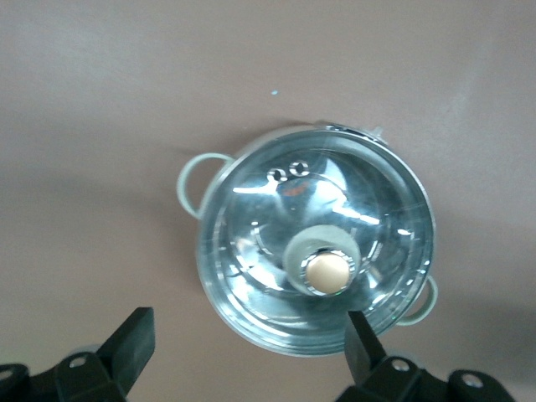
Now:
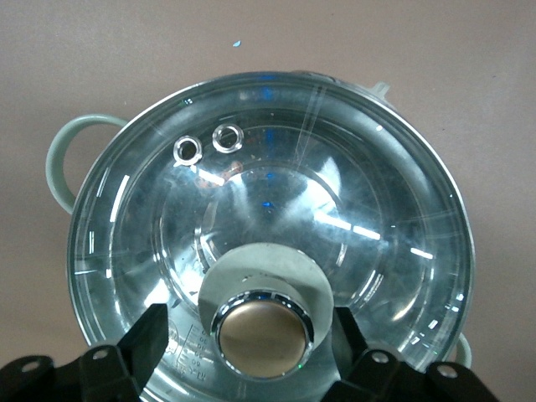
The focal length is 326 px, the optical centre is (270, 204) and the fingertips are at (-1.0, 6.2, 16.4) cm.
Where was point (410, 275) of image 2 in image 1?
[399, 245]
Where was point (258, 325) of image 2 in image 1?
[327, 265]
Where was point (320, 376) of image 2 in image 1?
[353, 300]
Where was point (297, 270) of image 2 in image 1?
[340, 239]
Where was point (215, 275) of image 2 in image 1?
[296, 244]
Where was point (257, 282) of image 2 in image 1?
[322, 245]
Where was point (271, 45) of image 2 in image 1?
[298, 93]
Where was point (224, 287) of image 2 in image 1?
[301, 251]
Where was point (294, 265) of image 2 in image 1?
[338, 236]
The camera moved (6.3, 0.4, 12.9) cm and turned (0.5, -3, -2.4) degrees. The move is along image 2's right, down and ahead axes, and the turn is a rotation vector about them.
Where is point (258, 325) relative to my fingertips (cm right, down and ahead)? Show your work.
Match in image 1: (327, 265)
Lens distortion: small
With the camera's turn undone = (327, 265) rotated by (-0.5, 3, 2.4) degrees = (342, 271)
Parallax in x = 342 - 258 = 84 px
Pixels from centre = 342 - 270 = 72 px
Depth = (focal length * move right - pixels from centre * move ahead) / parallax = (326 * 6.3 - 72 * 12.9) / 84 = (2053.8 - 928.8) / 84 = 1125 / 84 = 13.4 cm
Right of the camera = (x - centre x) * depth / focal length = (258 - 270) * 13.4 / 326 = -0.5 cm
Down from the camera = (y - centre y) * depth / focal length = (325 - 204) * 13.4 / 326 = 5.0 cm
Offset = (right, down, depth) - fingertips = (-0.5, 5.0, 13.4) - (-1.0, 6.2, 16.4) = (0.5, -1.2, -3.0) cm
Between the fingers? maybe
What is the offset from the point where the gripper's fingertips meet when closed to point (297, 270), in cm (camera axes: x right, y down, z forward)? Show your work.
Match in image 1: (340, 239)
Lens distortion: small
With the camera's turn undone = (340, 239) rotated by (-0.5, 3, 2.4) degrees = (357, 246)
Parallax in x = 357 - 297 = 60 px
Pixels from centre = 357 - 270 = 87 px
Depth = (focal length * move right - pixels from centre * move ahead) / parallax = (326 * 6.3 - 87 * 12.9) / 60 = (2053.8 - 1122.3) / 60 = 931.5 / 60 = 15.5 cm
Right of the camera = (x - centre x) * depth / focal length = (297 - 270) * 15.5 / 326 = 1.3 cm
Down from the camera = (y - centre y) * depth / focal length = (270 - 204) * 15.5 / 326 = 3.1 cm
Offset = (right, down, depth) - fingertips = (1.3, 3.1, 15.5) - (-1.0, 6.2, 16.4) = (2.3, -3.1, -0.9) cm
Between the fingers? no
